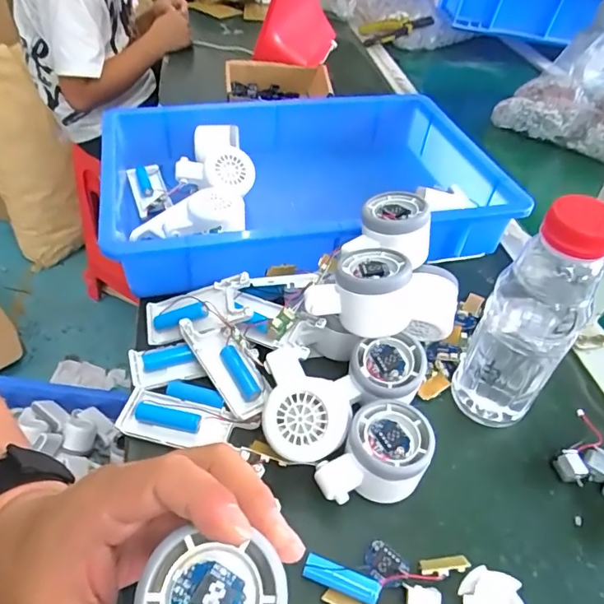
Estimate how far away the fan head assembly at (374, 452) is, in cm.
36.0
